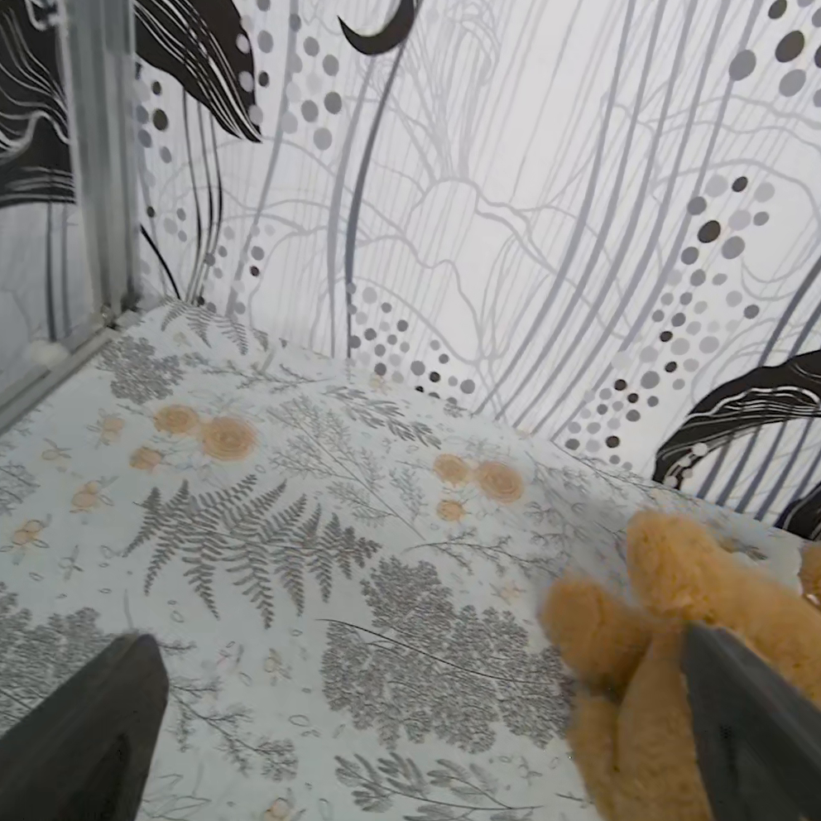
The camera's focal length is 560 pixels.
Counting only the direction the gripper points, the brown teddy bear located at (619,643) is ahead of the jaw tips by 0.16 m.
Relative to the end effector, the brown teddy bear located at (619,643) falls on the right.
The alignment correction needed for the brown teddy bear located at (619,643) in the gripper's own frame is 0.12 m to the right and 0.21 m down.
